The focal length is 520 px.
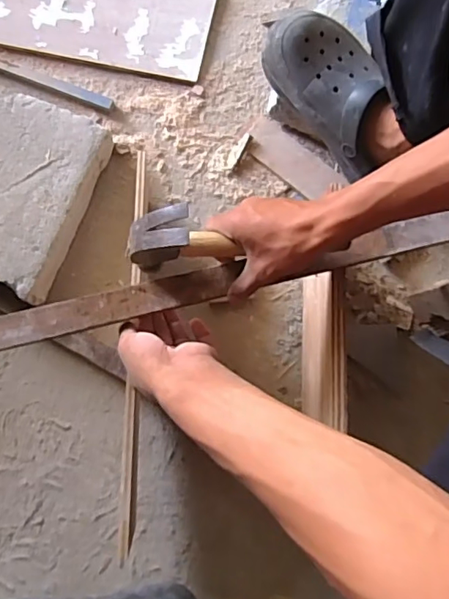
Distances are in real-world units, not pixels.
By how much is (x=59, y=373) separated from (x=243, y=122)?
43.8 centimetres

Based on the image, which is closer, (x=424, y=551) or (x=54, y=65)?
(x=424, y=551)

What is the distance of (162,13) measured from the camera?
2.431 feet

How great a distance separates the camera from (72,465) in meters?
0.705

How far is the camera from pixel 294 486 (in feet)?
1.184

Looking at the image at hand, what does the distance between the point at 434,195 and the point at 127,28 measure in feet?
1.874

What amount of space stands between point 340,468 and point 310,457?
2.0 cm

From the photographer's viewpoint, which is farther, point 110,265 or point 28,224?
point 110,265

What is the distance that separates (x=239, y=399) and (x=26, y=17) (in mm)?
682

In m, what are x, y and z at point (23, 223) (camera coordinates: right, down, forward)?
(-0.262, -0.104, 0.655)

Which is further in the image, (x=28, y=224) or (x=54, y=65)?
(x=54, y=65)

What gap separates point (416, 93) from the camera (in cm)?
52.6

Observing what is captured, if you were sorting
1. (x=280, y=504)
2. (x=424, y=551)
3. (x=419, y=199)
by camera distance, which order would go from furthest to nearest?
(x=419, y=199) > (x=280, y=504) > (x=424, y=551)

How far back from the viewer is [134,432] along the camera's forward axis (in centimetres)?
52.9

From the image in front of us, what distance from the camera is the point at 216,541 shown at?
27.66 inches

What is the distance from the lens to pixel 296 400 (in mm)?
715

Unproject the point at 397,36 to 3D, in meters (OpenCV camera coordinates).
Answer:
(0.185, -0.284, 0.523)

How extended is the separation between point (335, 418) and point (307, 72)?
388 millimetres

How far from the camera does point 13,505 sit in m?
0.698

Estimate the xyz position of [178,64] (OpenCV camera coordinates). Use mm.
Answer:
(-72, -364, 742)

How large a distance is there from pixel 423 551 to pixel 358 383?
417 millimetres

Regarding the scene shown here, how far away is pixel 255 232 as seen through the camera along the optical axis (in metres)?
0.470

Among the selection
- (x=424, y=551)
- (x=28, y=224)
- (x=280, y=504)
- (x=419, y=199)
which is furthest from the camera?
(x=28, y=224)
